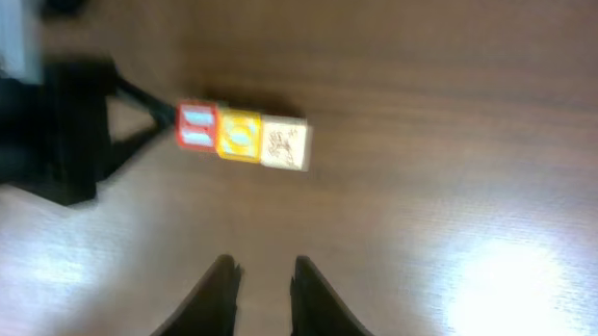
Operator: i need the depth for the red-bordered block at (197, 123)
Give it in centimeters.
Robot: 23.4
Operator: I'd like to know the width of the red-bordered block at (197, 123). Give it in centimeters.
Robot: 2.9
